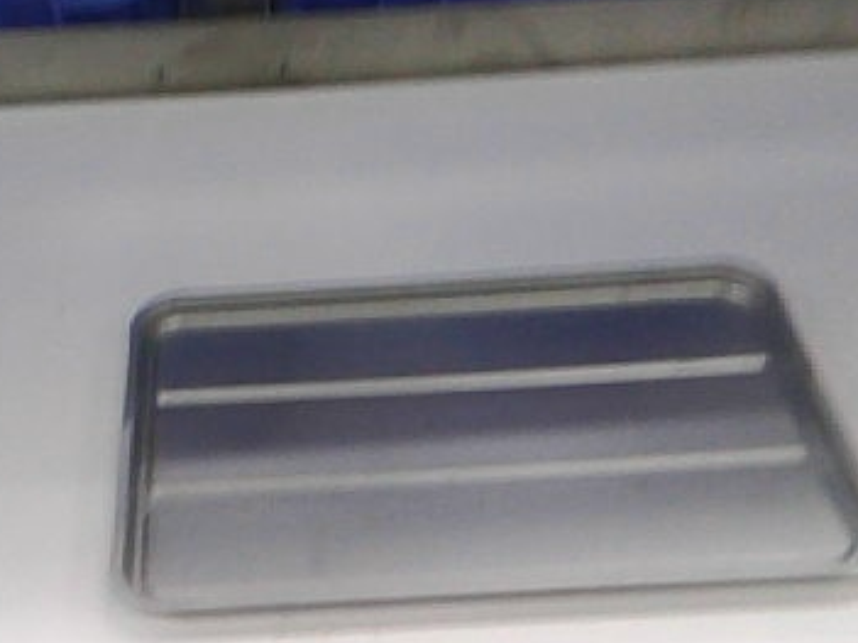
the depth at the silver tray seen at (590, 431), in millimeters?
approximately 407 millimeters

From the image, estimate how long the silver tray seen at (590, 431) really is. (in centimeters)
approximately 23.5 centimeters

